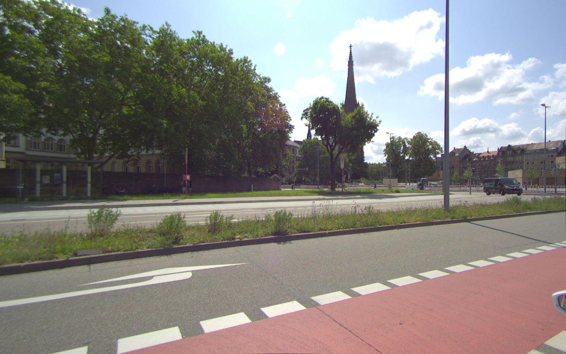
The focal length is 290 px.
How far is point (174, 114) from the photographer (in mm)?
30495

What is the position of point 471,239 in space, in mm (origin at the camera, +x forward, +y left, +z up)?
(7166, -4606, -1428)

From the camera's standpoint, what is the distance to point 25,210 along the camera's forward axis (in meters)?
14.3

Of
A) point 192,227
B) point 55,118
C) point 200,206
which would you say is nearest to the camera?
point 192,227

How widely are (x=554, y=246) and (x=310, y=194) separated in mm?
18663

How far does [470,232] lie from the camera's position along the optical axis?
8.18 metres

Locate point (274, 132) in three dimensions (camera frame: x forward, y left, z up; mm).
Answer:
(50777, 1875, 7868)

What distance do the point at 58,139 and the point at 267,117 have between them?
44.4 metres

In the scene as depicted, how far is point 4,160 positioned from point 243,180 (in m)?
38.6

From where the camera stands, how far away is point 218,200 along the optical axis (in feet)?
65.0

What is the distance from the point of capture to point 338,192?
28.2 metres

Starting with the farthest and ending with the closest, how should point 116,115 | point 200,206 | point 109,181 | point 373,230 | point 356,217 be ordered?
point 109,181
point 116,115
point 200,206
point 356,217
point 373,230

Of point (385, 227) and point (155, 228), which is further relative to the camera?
point (385, 227)

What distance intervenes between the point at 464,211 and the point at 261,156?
34197 millimetres

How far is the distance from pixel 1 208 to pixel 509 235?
2105 centimetres

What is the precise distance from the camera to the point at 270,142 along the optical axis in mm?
45972

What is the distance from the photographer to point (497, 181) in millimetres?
36133

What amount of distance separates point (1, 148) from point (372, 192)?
54.9 metres

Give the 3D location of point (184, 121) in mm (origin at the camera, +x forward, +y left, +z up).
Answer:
(30989, 10748, 5908)

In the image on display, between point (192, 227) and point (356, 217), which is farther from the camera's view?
point (356, 217)

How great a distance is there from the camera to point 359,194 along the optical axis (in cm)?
2620

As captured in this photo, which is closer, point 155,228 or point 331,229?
point 155,228

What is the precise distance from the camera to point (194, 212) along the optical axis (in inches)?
527
